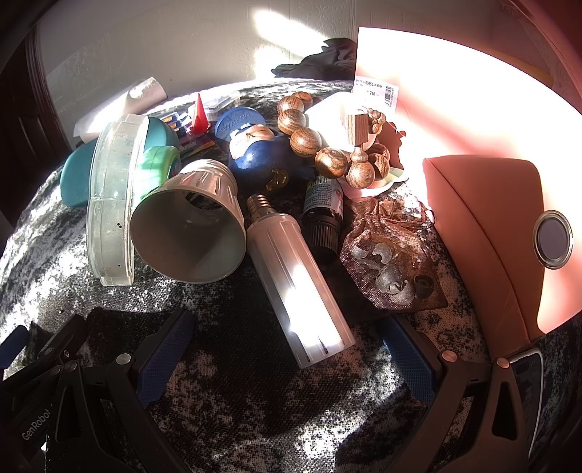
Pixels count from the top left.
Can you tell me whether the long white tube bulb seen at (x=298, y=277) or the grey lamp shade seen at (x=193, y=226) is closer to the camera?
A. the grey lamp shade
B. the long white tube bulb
B
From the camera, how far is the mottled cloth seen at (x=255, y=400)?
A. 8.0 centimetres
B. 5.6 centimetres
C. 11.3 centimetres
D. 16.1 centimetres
A
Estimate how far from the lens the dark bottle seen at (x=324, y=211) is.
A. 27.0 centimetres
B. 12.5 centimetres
B
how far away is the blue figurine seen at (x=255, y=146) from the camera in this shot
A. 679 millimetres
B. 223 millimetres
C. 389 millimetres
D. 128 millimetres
D
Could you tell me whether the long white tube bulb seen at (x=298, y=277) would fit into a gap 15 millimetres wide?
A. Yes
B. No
B
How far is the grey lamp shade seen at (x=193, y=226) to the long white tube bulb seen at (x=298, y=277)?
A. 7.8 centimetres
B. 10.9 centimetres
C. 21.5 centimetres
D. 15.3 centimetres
A
